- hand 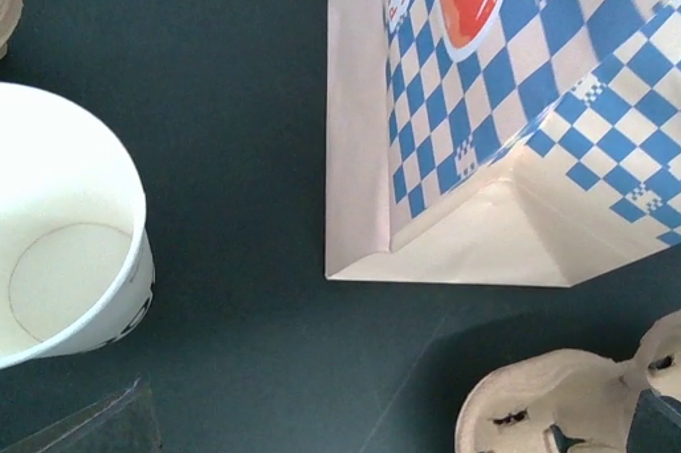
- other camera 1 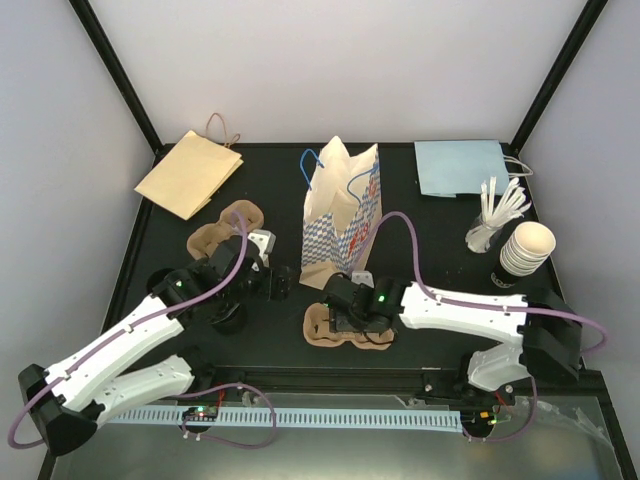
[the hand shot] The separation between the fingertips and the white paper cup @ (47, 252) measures 22.0 cm.
